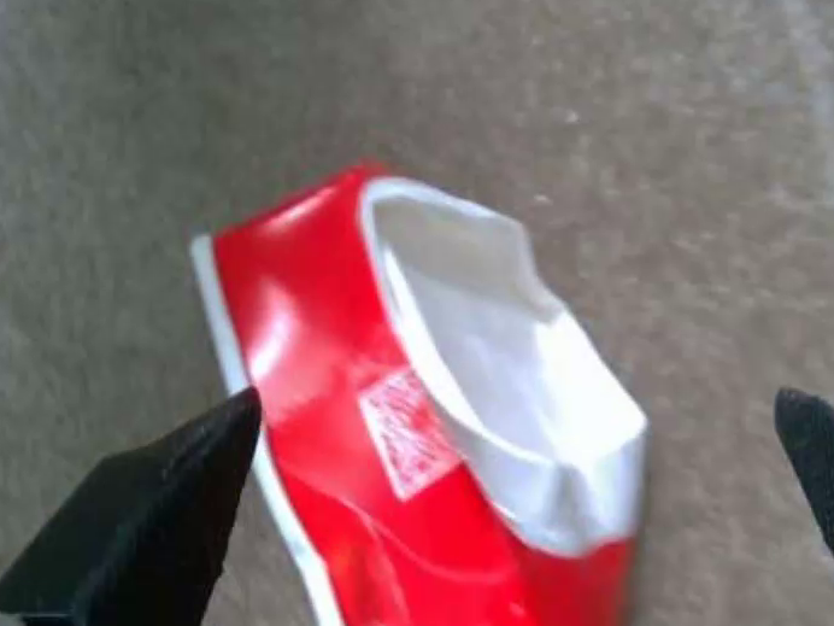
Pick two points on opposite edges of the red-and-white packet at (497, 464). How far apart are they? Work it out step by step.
Actual size ≈ 11.9 cm
Endpoints: (288, 545), (640, 410)
Size in the image = √((640 - 288)² + (545 - 410)²) = 377 px
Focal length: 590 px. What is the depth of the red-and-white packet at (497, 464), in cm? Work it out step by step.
Distance from the camera = focal length × actual size / size in the image = 590 × 11.9 / 377 = 18.6 cm
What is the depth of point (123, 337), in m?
0.191
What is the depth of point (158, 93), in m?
0.217
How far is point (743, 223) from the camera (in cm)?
22.5
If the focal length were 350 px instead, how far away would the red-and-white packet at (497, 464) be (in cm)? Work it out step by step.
Distance from the camera = focal length × actual size / size in the image = 350 × 11.9 / 377 = 11.0 cm
